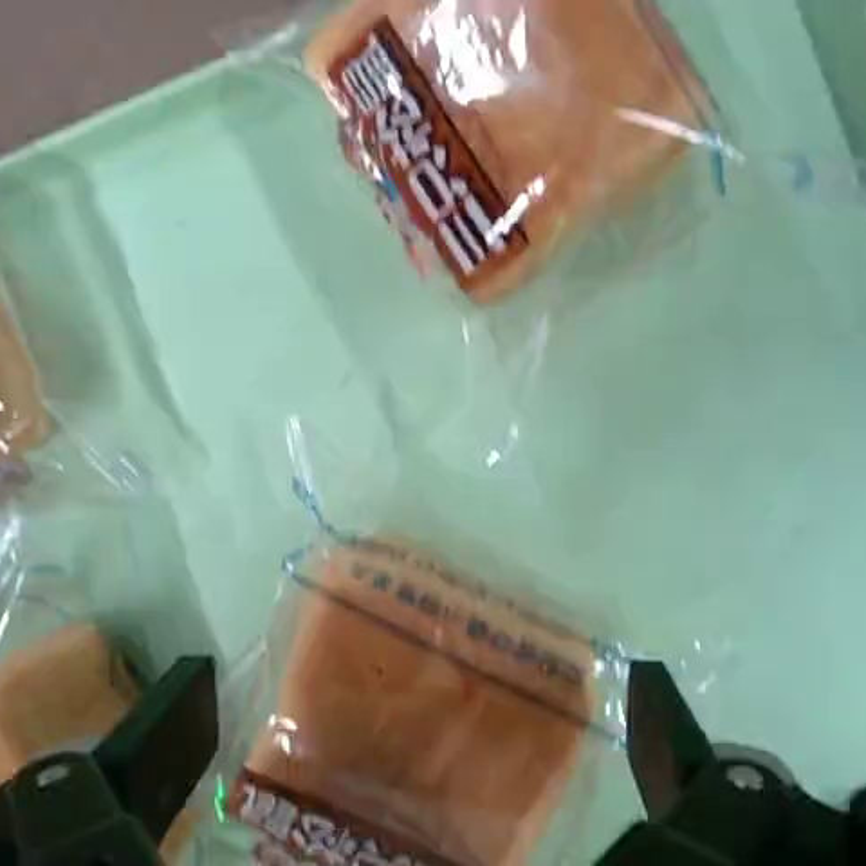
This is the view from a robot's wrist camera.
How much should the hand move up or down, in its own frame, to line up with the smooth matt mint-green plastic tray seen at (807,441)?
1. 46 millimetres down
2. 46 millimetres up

2

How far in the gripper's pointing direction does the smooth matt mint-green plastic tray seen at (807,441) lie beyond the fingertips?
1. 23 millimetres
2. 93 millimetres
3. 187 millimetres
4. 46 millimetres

4

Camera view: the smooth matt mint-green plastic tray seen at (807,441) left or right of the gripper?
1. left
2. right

2

